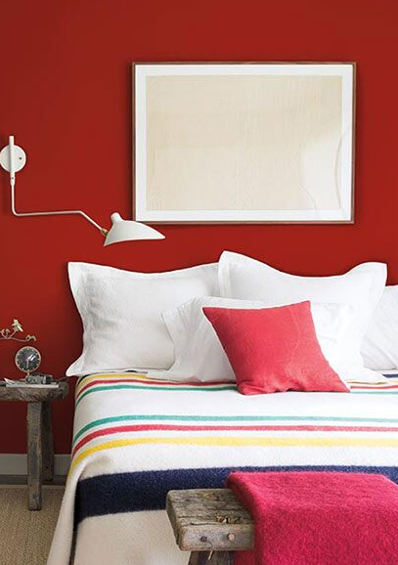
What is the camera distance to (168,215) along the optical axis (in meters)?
4.32

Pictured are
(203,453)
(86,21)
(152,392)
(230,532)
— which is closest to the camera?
(230,532)

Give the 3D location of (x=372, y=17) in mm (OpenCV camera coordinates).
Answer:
(821, -1260, 4328)

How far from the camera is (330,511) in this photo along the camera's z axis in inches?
79.7

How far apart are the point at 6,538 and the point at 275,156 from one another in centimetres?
209

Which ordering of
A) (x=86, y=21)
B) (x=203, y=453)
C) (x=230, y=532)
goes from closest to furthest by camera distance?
(x=230, y=532)
(x=203, y=453)
(x=86, y=21)

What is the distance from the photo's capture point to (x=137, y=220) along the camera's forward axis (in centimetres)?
430

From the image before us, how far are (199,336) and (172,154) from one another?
38.8 inches

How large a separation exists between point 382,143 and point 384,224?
1.27 ft

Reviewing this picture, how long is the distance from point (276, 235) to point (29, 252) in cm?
118

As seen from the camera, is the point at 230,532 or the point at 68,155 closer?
the point at 230,532

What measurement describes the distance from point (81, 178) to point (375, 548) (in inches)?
106

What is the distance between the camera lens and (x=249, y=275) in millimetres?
4091

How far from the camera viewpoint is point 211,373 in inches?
144

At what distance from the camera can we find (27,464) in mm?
3908

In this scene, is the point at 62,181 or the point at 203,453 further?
the point at 62,181

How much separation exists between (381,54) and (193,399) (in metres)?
2.11

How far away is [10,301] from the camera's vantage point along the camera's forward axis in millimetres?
4320

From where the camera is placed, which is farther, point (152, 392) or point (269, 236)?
point (269, 236)

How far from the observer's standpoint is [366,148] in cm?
436

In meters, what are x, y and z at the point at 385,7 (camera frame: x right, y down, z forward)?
(0.89, -1.31, 4.33)

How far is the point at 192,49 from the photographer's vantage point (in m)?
4.30

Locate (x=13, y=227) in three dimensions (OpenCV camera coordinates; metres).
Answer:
(-0.88, -0.26, 4.29)
